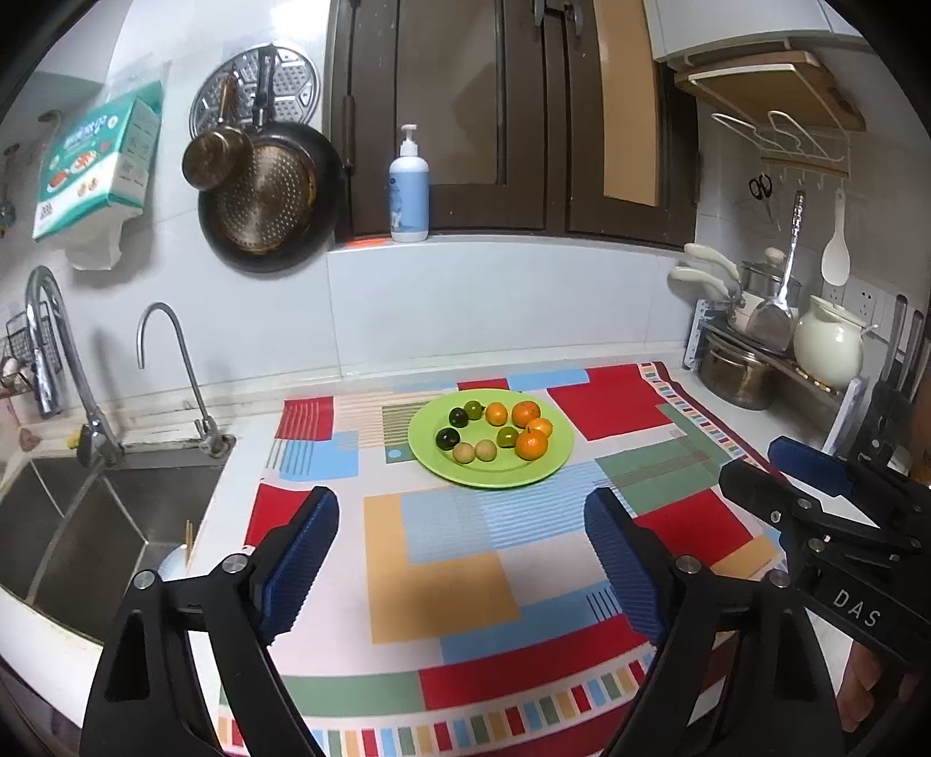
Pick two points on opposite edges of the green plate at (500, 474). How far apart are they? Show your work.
Actual size ≈ 21.6 cm
Opposite edges: (408, 439), (573, 439)
Size in pixels = 573 - 408 = 165 px
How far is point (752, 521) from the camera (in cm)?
31.4
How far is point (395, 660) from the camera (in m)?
0.223
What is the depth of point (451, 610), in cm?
26.7
